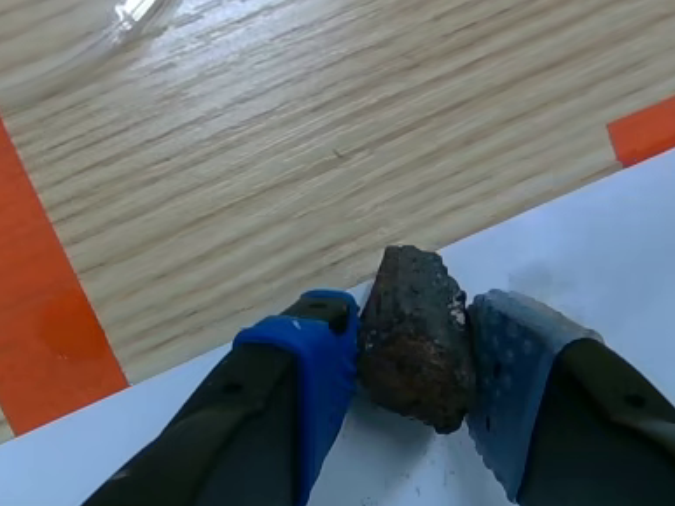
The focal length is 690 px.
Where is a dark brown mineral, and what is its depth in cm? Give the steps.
Location: (417, 344)
Edge pixels: (417, 249), (417, 417)
Apparent size = 417 - 249 = 168 px
Real size ~ 3.0 cm
Distance = focal length * real size / apparent size = 690 * 3.0 / 168 = 12.3 cm
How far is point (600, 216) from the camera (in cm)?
12.7
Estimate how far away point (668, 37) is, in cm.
12.9
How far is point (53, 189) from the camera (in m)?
0.111
